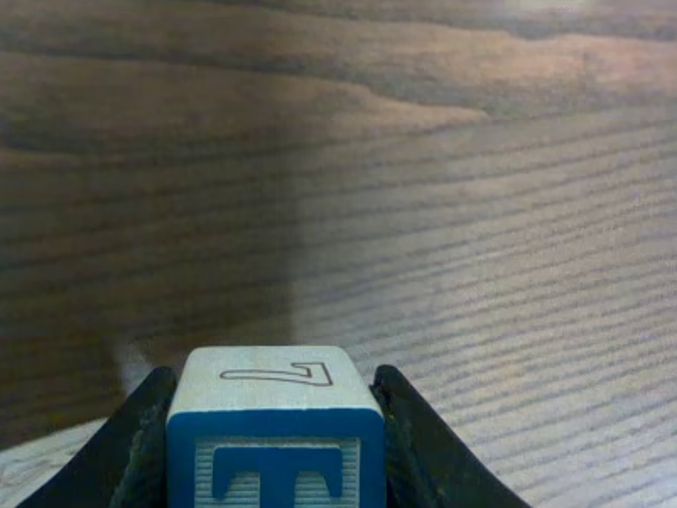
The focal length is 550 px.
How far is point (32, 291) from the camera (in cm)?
11.2
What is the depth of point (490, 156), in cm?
14.3
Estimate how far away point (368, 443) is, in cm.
7.4
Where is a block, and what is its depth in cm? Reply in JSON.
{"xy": [274, 416], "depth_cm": 7.3}
